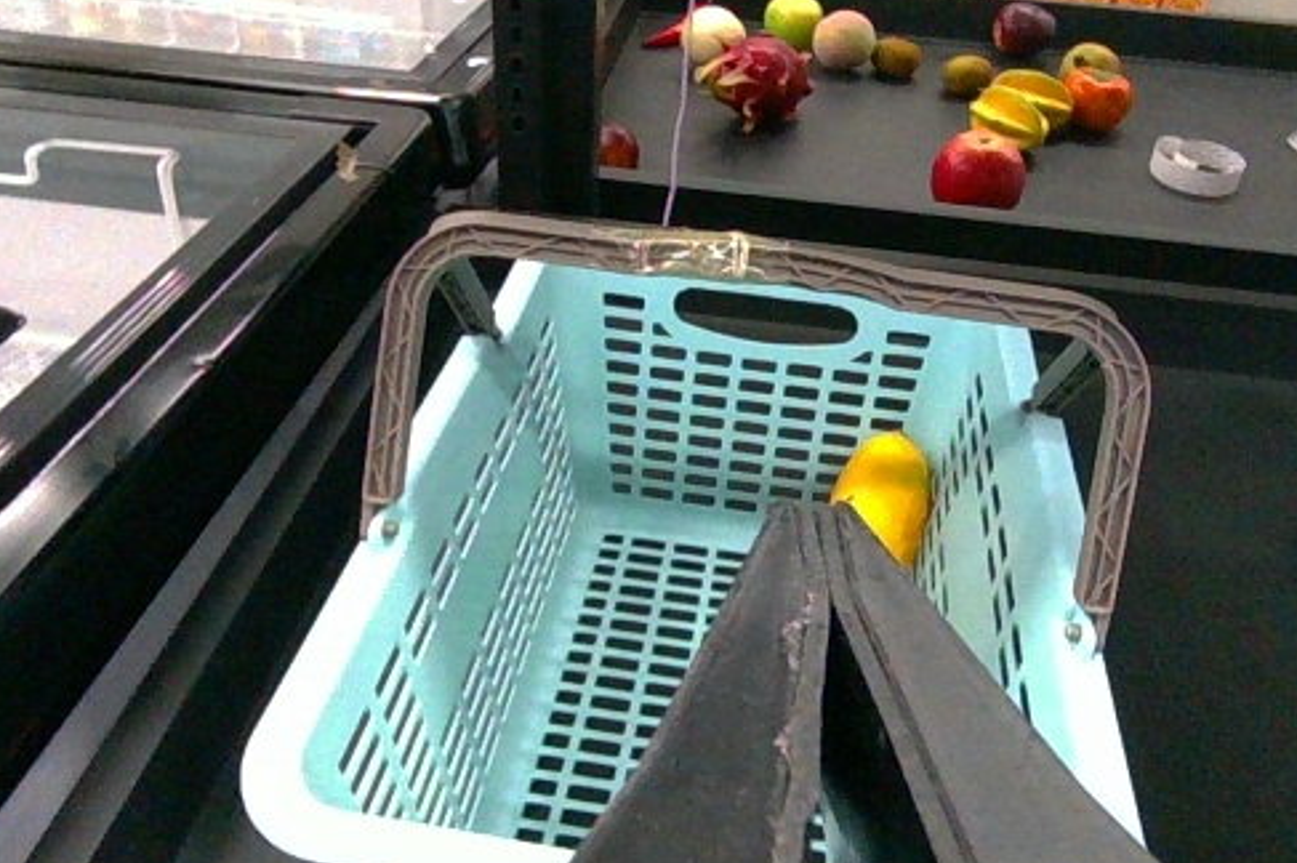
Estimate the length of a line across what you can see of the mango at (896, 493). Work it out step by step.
Actual span ≈ 5.9 cm
Edge pixels: (853, 455), (929, 522)
Span in the image = √((929 − 853)² + (522 − 455)²) = 101 px
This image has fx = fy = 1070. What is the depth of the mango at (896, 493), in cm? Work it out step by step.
Distance = focal length × actual span ÷ span in the image = 1070 × 5.9 ÷ 101 = 62.5 cm
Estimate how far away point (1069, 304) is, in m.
0.38
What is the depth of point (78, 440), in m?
0.52
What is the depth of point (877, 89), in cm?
143.6
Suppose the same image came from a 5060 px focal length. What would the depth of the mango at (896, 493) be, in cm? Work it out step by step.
Distance = focal length × actual span ÷ span in the image = 5060 × 5.9 ÷ 101 = 295.6 cm
